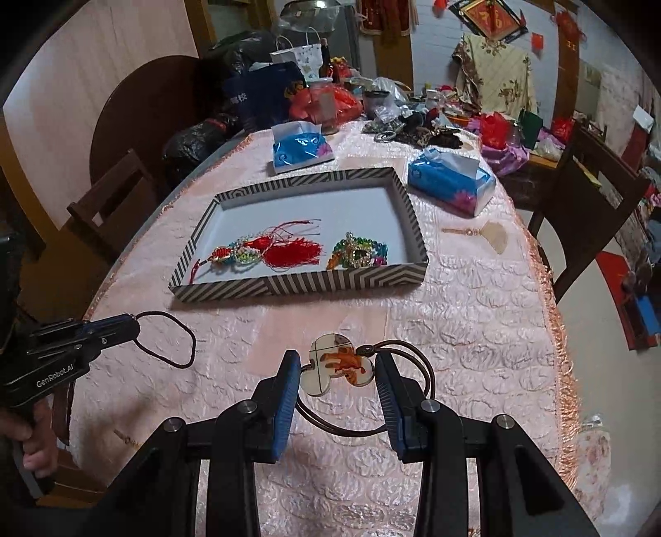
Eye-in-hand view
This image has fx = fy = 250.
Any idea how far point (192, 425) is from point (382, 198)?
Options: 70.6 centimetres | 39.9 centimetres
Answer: 39.9 centimetres
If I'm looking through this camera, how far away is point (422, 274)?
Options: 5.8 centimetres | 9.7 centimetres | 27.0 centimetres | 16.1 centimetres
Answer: 27.0 centimetres
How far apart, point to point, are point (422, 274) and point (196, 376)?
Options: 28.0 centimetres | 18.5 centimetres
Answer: 28.0 centimetres
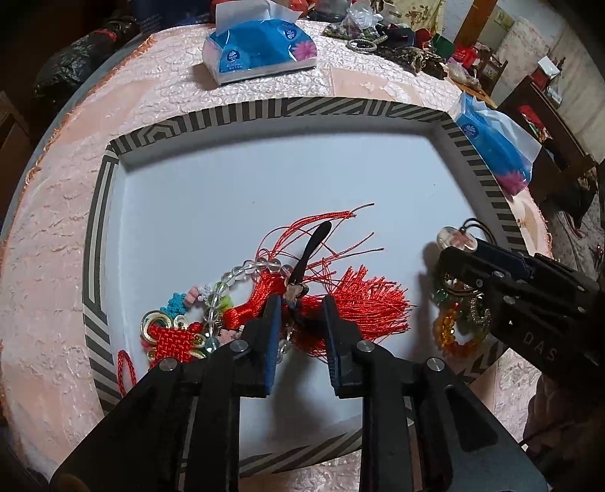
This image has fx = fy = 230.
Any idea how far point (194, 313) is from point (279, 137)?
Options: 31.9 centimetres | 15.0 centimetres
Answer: 15.0 centimetres
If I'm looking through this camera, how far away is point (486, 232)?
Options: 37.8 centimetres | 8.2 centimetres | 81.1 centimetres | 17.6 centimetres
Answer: 17.6 centimetres
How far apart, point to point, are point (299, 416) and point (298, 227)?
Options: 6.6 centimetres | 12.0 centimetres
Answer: 12.0 centimetres
